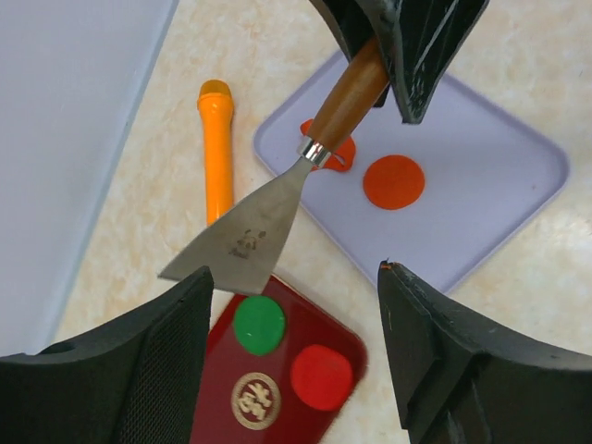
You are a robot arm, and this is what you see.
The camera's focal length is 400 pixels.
how far the pale lilac plastic board near x=498, y=170 from gripper fingers
Answer in a sentence. Distance is 32.8 cm.
Along the gripper's pointing direction, would the green disc lie beyond a 6 cm advance? Return a boolean. true
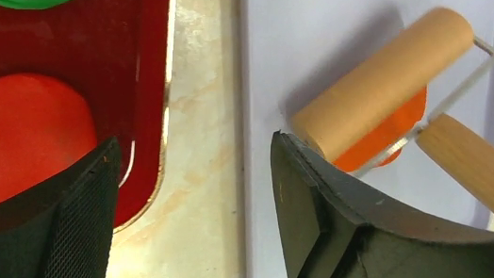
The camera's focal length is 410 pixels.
how far the wooden roller near x=332, y=123 from gripper fingers
Answer in a sentence. Distance is 8.9 cm.
